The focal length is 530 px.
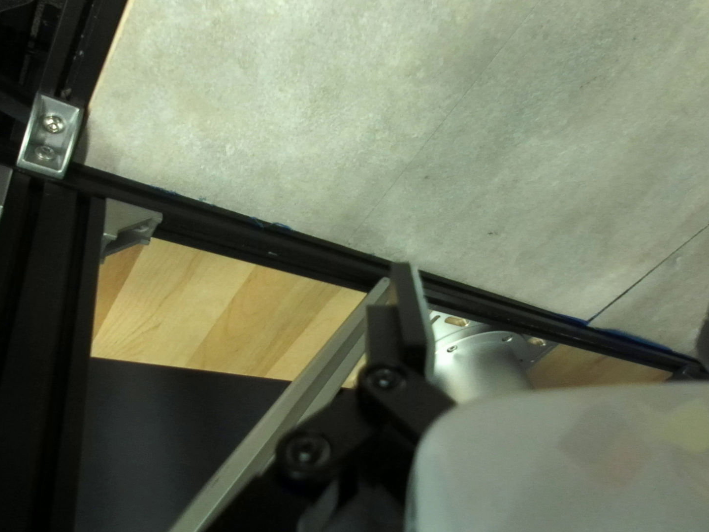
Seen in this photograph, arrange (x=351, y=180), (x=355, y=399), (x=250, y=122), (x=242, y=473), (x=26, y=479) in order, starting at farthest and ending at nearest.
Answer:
(x=351, y=180) > (x=250, y=122) > (x=242, y=473) > (x=26, y=479) > (x=355, y=399)

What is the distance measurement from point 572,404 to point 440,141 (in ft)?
0.83

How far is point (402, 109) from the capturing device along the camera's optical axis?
289 mm

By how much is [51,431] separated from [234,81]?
169 mm

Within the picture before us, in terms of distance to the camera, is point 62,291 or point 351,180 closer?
point 62,291

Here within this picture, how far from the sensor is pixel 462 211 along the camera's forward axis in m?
0.36

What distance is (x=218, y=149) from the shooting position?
0.897ft

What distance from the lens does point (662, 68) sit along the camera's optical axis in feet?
1.05

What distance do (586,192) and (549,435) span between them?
35.0cm

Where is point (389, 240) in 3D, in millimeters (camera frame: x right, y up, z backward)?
(24, 17, -360)

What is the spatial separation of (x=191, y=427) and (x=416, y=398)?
0.44 metres

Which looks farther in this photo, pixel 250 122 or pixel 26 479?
pixel 250 122

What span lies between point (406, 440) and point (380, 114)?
0.22 meters

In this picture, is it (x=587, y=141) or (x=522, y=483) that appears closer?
(x=522, y=483)

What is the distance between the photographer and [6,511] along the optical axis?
14.0cm

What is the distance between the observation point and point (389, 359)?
0.12 m

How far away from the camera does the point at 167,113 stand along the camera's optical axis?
0.25 m

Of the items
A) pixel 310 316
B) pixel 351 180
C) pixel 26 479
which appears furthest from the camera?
pixel 310 316

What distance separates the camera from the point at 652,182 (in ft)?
1.31

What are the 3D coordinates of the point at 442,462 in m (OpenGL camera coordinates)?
(0.012, -0.027, -0.073)

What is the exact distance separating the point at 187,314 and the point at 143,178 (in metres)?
0.12

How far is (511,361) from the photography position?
1.556 ft

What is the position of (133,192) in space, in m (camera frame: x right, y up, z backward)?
(-0.112, 0.037, -0.263)
